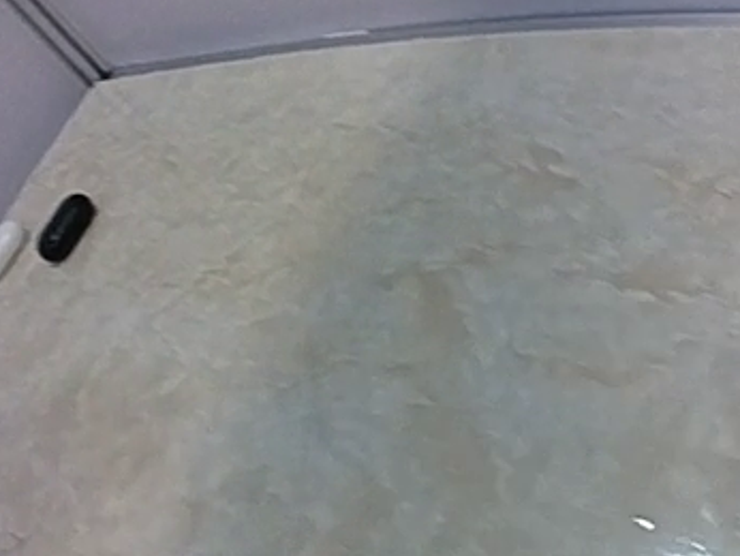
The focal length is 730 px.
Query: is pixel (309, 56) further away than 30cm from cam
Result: Yes
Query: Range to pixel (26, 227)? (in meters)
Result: Estimated at 0.68m.
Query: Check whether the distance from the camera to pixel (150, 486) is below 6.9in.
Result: No
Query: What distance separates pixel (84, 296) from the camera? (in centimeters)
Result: Looks like 56cm.
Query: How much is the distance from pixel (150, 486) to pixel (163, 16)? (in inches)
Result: That's roughly 19in.
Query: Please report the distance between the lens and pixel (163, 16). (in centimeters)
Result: Roughly 68cm.
